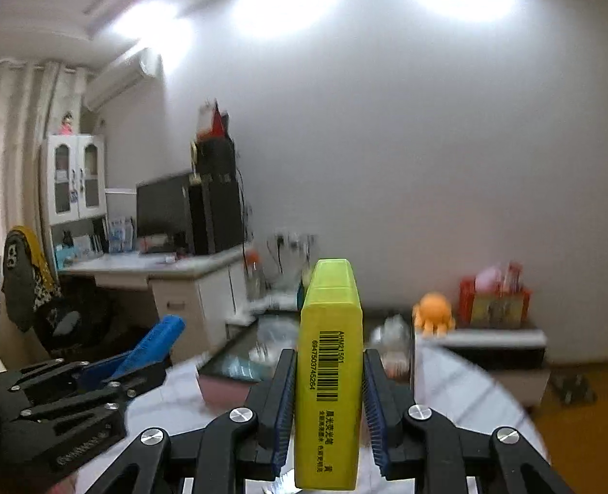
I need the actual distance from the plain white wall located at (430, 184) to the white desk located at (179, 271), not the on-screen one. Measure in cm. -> Around 119.0 centimeters.
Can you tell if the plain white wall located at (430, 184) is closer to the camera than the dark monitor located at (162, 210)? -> Yes
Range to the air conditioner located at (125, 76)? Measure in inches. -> Close to 65.2 inches.
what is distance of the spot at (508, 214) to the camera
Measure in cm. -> Approximately 118.5 centimeters.
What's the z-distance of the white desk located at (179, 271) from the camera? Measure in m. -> The depth is 1.180 meters.
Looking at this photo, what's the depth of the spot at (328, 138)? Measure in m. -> Looks like 1.423 meters.
